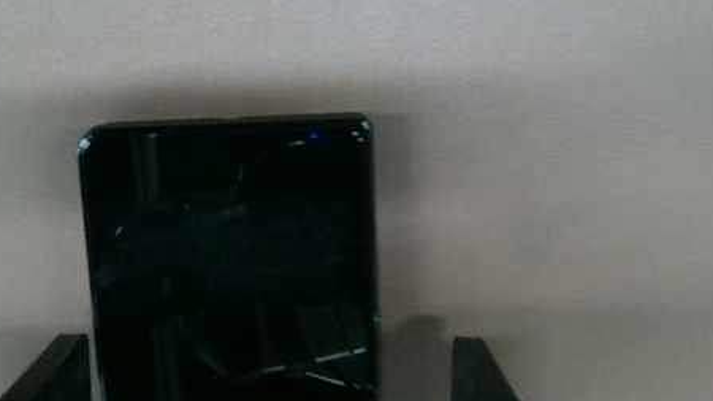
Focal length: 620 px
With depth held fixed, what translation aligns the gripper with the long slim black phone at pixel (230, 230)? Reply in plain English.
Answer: 0.7 cm left and 4.0 cm up in the gripper's own frame.
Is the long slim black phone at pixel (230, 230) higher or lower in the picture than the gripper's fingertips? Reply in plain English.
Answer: In the picture, the long slim black phone at pixel (230, 230) appears higher than the gripper's fingertips.
